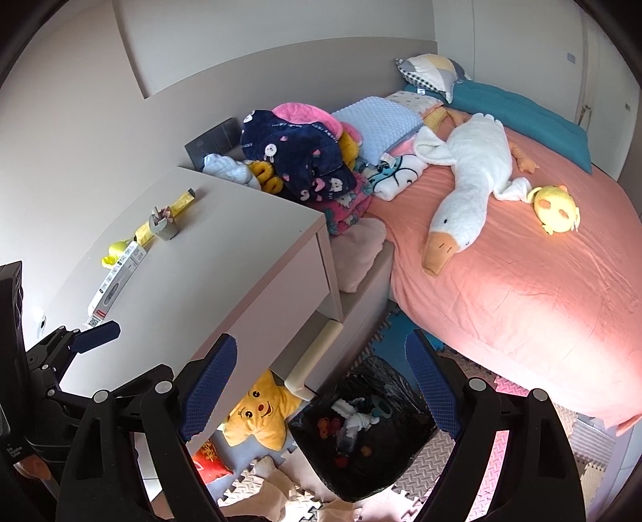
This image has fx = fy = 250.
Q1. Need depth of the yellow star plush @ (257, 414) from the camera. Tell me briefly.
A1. The yellow star plush @ (257, 414) sits 0.746 m from the camera.

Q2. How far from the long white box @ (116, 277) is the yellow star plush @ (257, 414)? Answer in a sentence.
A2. From the yellow star plush @ (257, 414) to the long white box @ (116, 277) it is 0.682 m.

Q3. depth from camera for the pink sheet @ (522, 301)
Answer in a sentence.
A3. The pink sheet @ (522, 301) lies at roughly 0.495 m from the camera.

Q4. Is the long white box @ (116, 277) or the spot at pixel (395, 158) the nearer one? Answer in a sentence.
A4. Between the long white box @ (116, 277) and the spot at pixel (395, 158), the one closer to the camera is the long white box @ (116, 277).

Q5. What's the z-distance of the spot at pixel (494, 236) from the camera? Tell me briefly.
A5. The spot at pixel (494, 236) sits 0.582 m from the camera.

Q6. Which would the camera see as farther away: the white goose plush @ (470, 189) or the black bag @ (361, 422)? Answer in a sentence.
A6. Seen from the camera, of the white goose plush @ (470, 189) and the black bag @ (361, 422) the further one is the black bag.

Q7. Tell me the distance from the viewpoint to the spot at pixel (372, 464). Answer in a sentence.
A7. The spot at pixel (372, 464) appears at a camera distance of 0.625 m.

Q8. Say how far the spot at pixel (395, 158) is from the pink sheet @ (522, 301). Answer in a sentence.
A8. Between the spot at pixel (395, 158) and the pink sheet @ (522, 301), the distance is 0.570 m.

